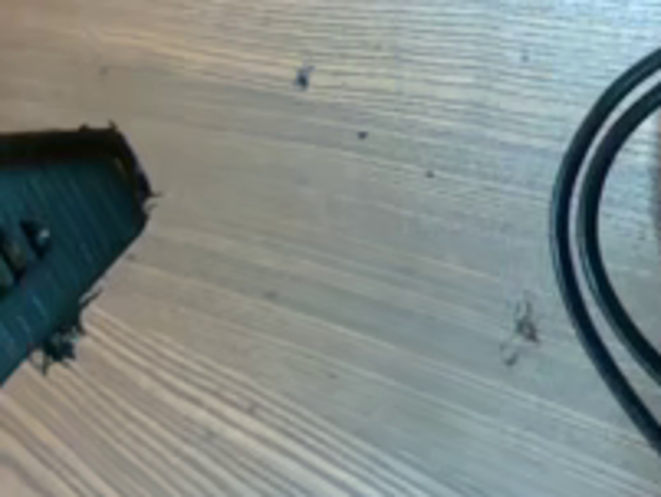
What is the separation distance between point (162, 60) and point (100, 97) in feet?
0.181

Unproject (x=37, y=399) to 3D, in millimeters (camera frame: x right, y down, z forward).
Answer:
(-148, 78, 585)

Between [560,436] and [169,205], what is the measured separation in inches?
8.89

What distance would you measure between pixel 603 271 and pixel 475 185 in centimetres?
6.2

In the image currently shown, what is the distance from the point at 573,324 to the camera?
314 mm

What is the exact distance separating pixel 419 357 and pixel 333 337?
0.146 ft

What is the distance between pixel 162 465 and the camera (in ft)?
1.637

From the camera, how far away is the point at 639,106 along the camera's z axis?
0.985 ft

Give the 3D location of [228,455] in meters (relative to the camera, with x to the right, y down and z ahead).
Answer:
(-0.040, 0.086, 0.462)

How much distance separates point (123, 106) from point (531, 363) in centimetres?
25.8

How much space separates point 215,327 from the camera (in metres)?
0.466

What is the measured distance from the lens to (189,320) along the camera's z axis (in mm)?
481

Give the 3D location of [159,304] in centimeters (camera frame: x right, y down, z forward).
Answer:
(-7.4, 2.5, 49.8)

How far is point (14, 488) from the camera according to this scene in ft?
1.987

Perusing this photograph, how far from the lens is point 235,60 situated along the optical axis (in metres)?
0.451

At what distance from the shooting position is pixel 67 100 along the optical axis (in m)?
0.553

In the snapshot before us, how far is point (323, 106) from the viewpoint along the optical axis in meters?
0.411
